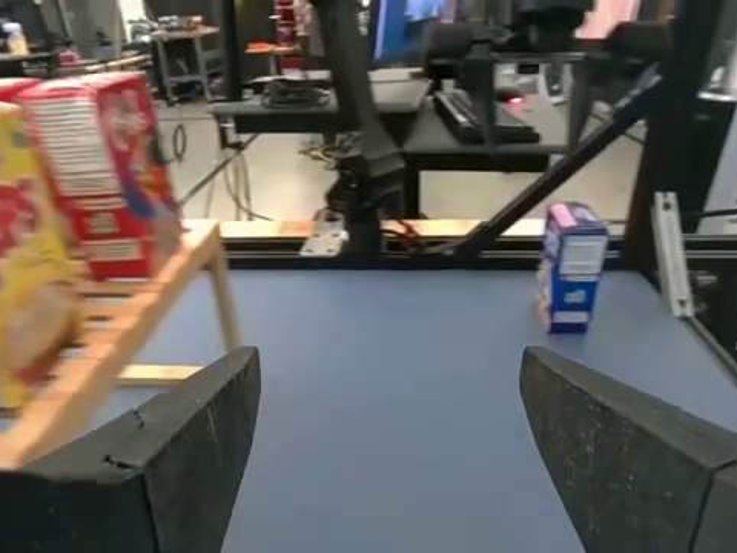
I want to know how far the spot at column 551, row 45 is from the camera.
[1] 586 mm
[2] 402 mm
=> 2
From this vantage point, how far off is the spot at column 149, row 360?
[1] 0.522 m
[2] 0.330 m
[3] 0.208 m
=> 1
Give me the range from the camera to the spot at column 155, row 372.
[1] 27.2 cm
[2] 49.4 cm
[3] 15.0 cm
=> 2
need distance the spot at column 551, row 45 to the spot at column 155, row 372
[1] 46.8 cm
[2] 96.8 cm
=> 1
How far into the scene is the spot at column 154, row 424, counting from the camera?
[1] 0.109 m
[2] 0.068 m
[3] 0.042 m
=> 2
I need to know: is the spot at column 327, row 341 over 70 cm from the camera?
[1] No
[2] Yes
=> 1
